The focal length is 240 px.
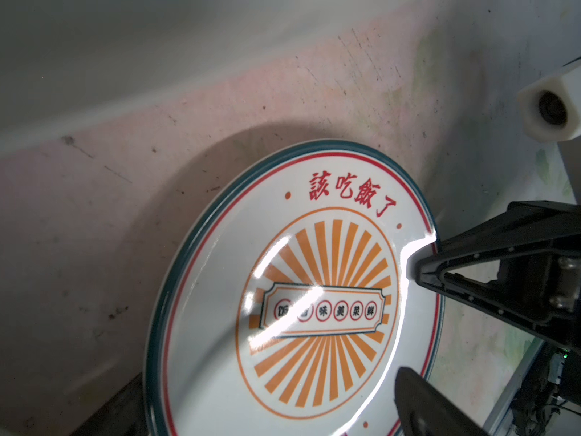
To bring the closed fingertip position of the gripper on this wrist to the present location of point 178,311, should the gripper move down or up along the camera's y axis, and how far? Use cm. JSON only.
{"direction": "up", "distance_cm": 2.5}

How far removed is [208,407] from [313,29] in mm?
172

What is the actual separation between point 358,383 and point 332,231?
0.311 ft

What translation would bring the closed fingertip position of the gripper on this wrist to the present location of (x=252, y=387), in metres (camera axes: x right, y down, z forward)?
(-0.011, 0.018, 0.022)

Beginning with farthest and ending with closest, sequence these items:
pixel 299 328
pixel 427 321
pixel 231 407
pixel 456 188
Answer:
1. pixel 456 188
2. pixel 427 321
3. pixel 299 328
4. pixel 231 407

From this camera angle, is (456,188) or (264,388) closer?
(264,388)

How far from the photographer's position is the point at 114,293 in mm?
88

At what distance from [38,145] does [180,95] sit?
0.050 metres

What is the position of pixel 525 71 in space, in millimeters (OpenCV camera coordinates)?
(221, -128, 260)

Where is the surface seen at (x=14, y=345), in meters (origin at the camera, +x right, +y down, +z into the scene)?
(-0.092, 0.039, 0.072)

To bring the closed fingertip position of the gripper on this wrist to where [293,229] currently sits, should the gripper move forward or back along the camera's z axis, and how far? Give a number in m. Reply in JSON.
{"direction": "forward", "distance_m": 0.031}

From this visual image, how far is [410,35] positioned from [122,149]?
182 mm

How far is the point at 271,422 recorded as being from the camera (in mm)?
116

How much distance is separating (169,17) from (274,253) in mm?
95

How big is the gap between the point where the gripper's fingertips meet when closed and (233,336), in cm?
2.5

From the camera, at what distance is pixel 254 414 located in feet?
0.365

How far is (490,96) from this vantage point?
0.751 feet

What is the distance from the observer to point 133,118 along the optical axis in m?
0.090

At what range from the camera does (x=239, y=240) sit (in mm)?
103

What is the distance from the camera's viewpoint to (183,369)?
0.089 meters

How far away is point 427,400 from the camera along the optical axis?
7.4 centimetres

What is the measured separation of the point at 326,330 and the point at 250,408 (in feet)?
0.178

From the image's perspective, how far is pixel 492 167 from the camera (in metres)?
0.238

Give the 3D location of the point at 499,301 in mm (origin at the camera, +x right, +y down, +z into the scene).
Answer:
(124, 47, 152)

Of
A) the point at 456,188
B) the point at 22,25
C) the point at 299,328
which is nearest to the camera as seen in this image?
the point at 22,25

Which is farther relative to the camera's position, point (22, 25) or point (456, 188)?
point (456, 188)

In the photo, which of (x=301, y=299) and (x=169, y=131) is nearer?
(x=169, y=131)
